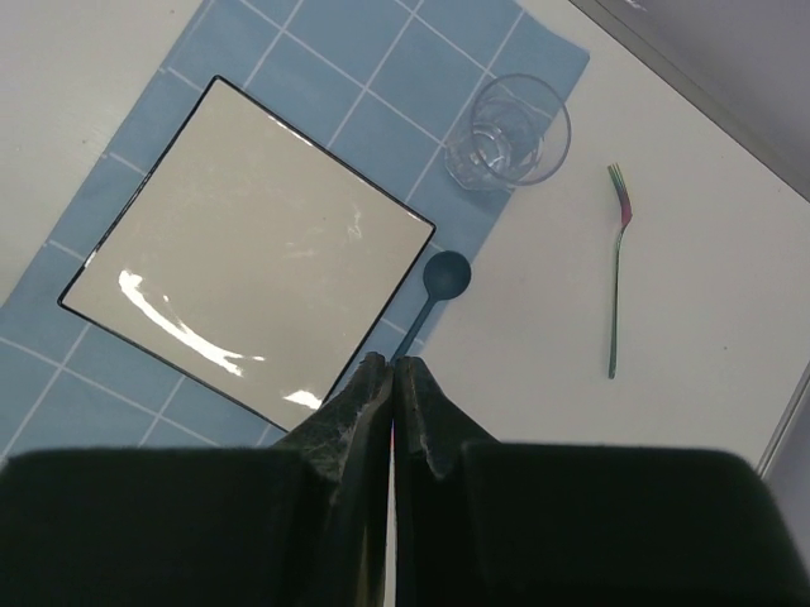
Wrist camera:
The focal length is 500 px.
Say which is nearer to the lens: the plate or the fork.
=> The plate.
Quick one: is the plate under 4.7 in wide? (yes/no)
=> No.
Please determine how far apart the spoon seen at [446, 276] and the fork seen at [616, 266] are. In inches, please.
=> About 7 in.
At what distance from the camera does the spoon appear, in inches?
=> About 17 in.
